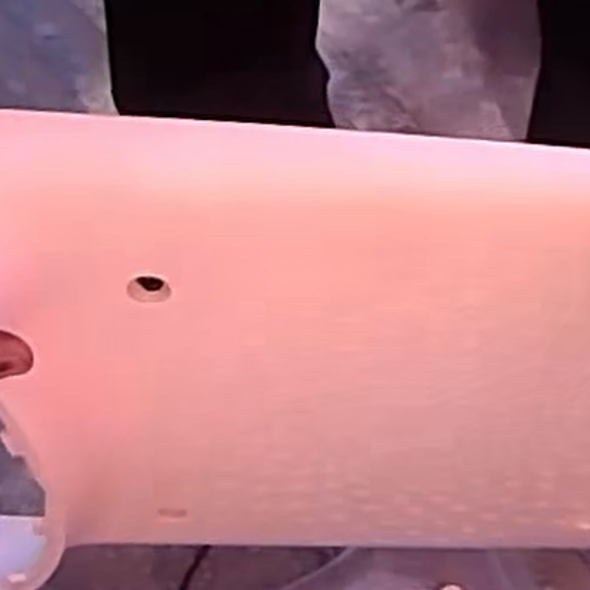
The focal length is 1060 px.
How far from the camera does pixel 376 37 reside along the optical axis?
3.377 ft

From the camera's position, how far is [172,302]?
18.69 inches

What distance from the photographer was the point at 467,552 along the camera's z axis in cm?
73.3

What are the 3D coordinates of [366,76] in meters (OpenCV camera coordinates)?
(0.067, -0.201, 0.996)

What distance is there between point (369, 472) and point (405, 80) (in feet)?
1.605

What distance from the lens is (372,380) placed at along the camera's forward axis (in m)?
0.529

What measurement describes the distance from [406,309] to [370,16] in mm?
622

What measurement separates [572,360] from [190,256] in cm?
19.3

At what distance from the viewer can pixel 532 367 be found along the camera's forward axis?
0.518m

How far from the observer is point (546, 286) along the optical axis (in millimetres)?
475

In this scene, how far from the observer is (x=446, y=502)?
0.632 metres

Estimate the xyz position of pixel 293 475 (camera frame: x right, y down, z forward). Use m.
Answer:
(-0.001, 0.105, 0.609)

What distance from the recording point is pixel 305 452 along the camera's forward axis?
23.06 inches

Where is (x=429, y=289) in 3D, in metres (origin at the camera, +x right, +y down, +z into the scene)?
(0.061, -0.002, 0.478)

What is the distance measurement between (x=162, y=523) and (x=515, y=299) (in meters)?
0.288

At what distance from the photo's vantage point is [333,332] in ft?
1.626
